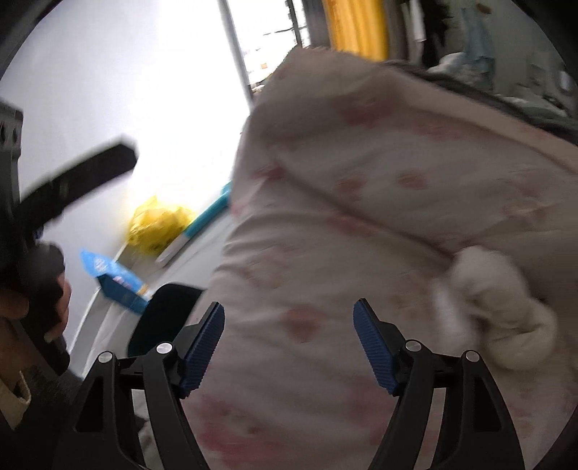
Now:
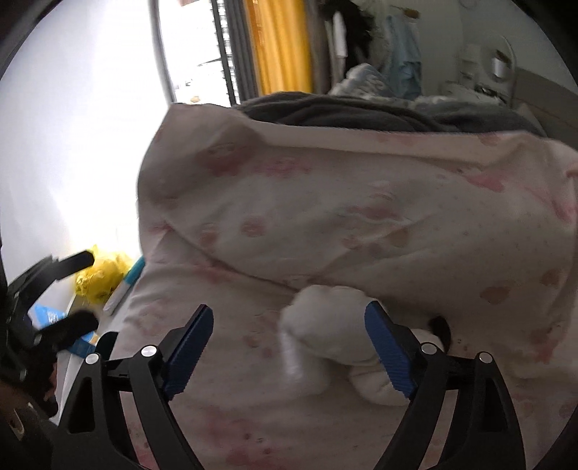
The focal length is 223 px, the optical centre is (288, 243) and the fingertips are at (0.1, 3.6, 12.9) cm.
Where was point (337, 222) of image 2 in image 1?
[499, 190]
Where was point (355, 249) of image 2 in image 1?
[511, 218]
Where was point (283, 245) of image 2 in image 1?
[447, 202]
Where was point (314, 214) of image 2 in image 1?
[477, 179]
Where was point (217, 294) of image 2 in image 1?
[356, 247]
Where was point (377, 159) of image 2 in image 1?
[515, 145]
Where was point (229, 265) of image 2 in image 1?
[369, 217]
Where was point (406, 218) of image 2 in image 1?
[543, 200]
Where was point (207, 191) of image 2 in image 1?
[343, 137]
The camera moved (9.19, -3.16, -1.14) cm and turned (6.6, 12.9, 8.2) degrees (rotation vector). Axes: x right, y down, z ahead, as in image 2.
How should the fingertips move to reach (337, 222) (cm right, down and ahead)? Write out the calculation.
In image 1: (499, 190)
Lens distortion: too large to triangulate
Estimated depth ≈ 16.4 cm
Right of the camera = (x − centre x) × depth / focal length = (337 − 288) × 16.4 / 223 = 3.6 cm
Down from the camera = (y − centre y) × depth / focal length = (222 − 243) × 16.4 / 223 = -1.5 cm
From the fingertips = (right, down, depth) − fingertips = (3.6, -1.5, 16.4) − (0.1, 3.6, 12.9) = (3.5, -5.1, 3.5) cm
Would closing now pinch that exact spot? no
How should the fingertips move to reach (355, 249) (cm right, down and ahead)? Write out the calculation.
In image 1: (511, 218)
Lens distortion: too large to triangulate
Estimated depth ≈ 15.4 cm
Right of the camera = (x − centre x) × depth / focal length = (355 − 288) × 15.4 / 223 = 4.6 cm
Down from the camera = (y − centre y) × depth / focal length = (249 − 243) × 15.4 / 223 = 0.4 cm
From the fingertips = (right, down, depth) − fingertips = (4.6, 0.4, 15.4) − (0.1, 3.6, 12.9) = (4.5, -3.2, 2.5) cm
Would closing now pinch that exact spot? no
